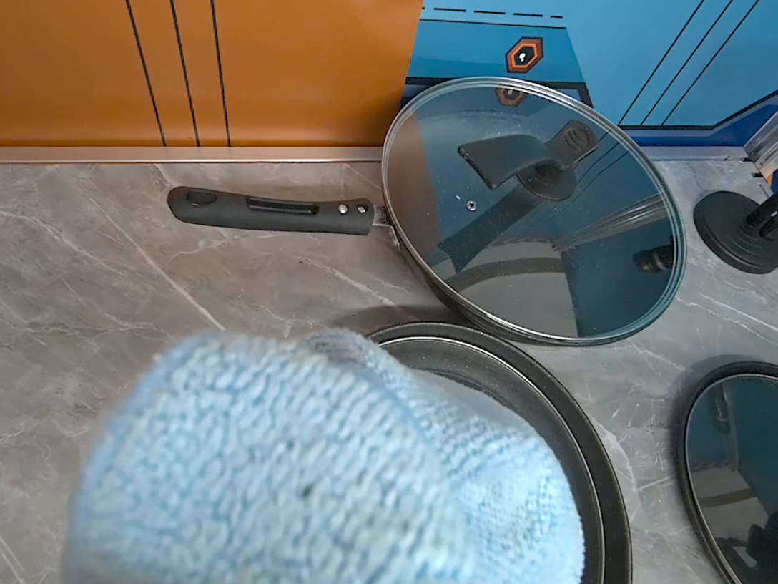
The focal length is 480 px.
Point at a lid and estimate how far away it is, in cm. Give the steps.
Location: (535, 217)
Opposite edges: (407, 104), (656, 317)
Size in pixels = √((656 − 407)² + (317 − 104)²) = 328 px
True size ≈ 30.9 cm
Distance = focal length × true size ÷ size in pixels = 480 × 30.9 ÷ 328 = 45.2 cm
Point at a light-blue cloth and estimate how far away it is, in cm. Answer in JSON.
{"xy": [302, 482], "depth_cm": 7.1}
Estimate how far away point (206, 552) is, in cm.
6.9
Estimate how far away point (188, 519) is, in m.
0.069
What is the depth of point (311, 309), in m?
0.470
